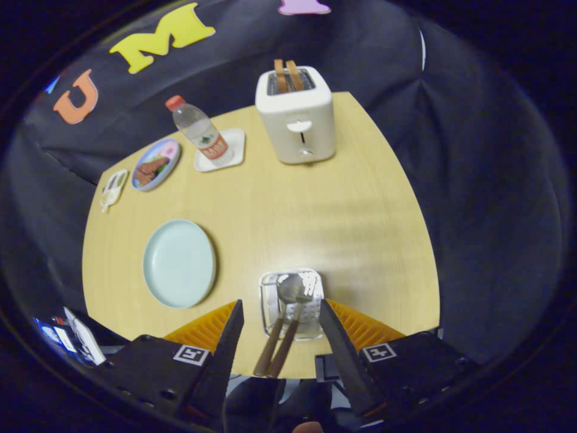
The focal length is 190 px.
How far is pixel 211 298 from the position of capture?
0.319 meters

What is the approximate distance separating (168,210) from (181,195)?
5.7cm

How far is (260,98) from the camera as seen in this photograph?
0.858 feet

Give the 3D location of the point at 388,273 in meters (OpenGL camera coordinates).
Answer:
(0.172, -0.111, -0.286)

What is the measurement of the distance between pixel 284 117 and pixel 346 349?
314 millimetres

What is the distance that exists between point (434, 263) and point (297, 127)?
36.3cm

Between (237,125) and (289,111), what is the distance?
0.307 meters

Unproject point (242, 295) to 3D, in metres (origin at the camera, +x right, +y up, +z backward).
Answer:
(-0.082, -0.163, -0.315)

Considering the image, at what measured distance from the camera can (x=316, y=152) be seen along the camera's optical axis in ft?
1.147

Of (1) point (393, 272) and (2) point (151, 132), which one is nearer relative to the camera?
(1) point (393, 272)

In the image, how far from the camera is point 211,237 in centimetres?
36.8

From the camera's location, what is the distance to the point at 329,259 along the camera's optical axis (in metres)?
0.315

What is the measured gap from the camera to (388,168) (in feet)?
1.178

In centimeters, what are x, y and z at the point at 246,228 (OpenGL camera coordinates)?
(-7.9, -2.7, -36.2)

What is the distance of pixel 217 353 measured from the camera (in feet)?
0.209

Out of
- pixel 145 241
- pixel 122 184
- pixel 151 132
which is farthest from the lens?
pixel 151 132

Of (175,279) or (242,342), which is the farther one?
(175,279)

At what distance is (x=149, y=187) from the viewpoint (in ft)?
1.442

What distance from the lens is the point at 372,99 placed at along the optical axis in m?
0.521

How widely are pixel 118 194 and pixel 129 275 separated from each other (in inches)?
13.26

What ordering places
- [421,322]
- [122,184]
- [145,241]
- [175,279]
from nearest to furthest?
1. [421,322]
2. [175,279]
3. [145,241]
4. [122,184]

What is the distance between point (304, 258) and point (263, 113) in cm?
27.9
